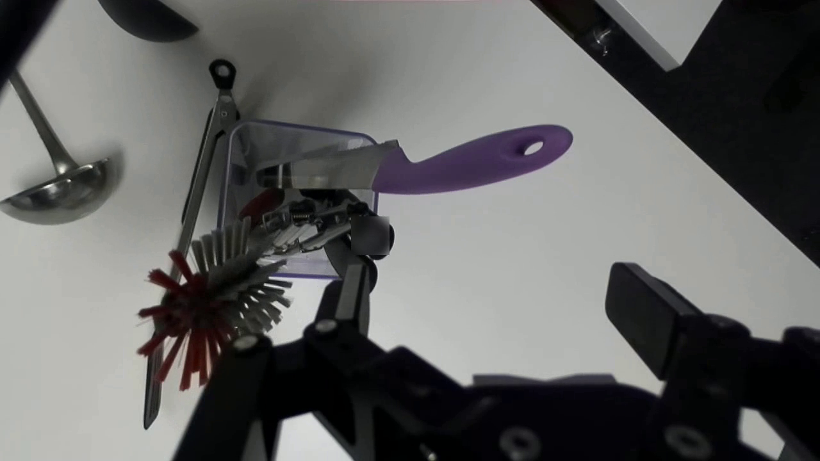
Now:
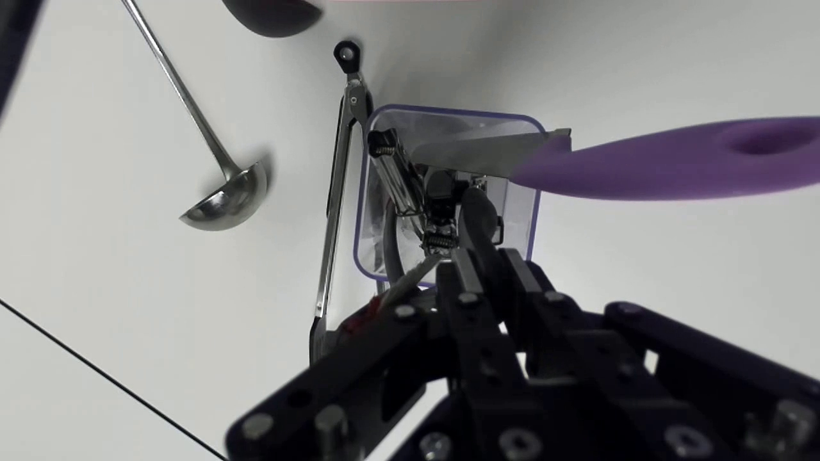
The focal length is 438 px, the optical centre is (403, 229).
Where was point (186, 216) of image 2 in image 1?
[9, 203]
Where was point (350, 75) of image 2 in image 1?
[222, 91]
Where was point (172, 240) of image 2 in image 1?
out of view
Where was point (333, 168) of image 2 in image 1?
[193, 176]
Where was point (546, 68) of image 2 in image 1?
[394, 117]
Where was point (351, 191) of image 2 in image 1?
[210, 200]
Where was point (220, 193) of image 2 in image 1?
[59, 184]
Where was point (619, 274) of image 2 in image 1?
[442, 288]
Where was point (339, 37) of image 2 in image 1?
[214, 55]
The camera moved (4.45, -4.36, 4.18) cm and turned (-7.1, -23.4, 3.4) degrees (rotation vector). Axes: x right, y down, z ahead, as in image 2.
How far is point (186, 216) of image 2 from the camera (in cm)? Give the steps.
Same point in image 1: (9, 203)
Lens distortion: small
Without the rotation = (9, 203) rotated by (7.1, 23.4, -3.4) degrees = (252, 173)
Parallax in x = 252 − 186 = 66 px
Pixels from centre = 252 − 403 = -151 px
Depth = (focal length × move right − pixels from centre × move ahead) / parallax = (438 × 4.45 − (-151) × 4.18) / 66 = (1949.1 − (-631.18)) / 66 = 2580.28 / 66 = 39.1 cm
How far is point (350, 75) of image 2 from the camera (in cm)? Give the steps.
Same point in image 1: (222, 91)
Lens distortion: small
Without the rotation = (222, 91) rotated by (7.1, 23.4, -3.4) degrees = (398, 48)
Parallax in x = 398 − 350 = 48 px
Pixels from centre = 398 − 403 = -5 px
Depth = (focal length × move right − pixels from centre × move ahead) / parallax = (438 × 4.45 − (-5) × 4.18) / 48 = (1949.1 − (-20.9)) / 48 = 1970 / 48 = 41.0 cm
